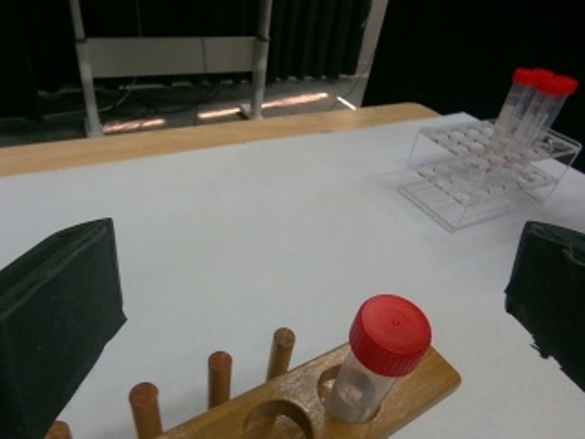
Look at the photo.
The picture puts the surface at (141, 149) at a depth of 18.2 inches.
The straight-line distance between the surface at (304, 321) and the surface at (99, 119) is 71.3 inches.
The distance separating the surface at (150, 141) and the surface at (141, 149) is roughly 0.8 inches.
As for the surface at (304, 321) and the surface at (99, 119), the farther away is the surface at (99, 119).
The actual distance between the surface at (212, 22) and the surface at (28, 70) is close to 38.8 inches.
